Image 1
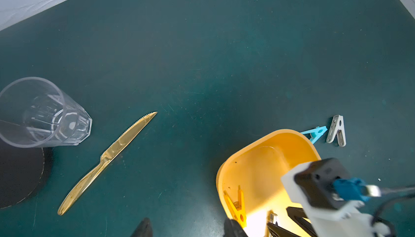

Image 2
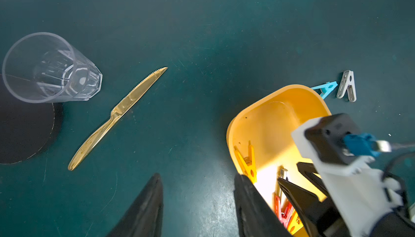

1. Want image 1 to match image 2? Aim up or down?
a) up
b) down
b
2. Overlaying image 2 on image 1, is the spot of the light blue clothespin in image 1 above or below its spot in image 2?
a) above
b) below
b
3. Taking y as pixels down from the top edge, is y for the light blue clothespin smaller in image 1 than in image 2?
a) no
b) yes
a
